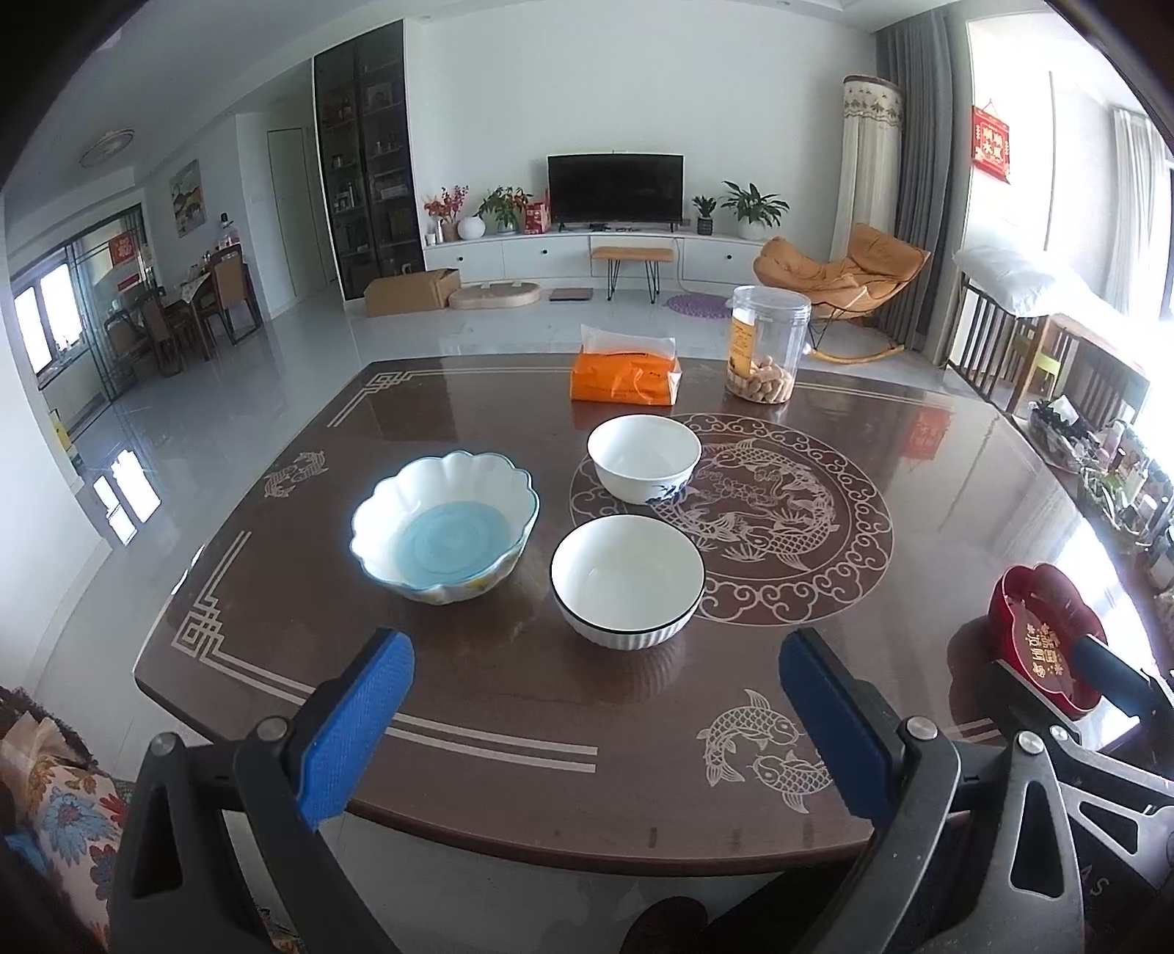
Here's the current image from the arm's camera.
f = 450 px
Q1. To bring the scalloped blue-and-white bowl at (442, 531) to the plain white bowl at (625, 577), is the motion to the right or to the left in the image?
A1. right

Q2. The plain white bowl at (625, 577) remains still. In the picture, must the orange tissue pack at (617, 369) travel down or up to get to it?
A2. down

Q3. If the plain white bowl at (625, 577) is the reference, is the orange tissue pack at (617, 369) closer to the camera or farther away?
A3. farther

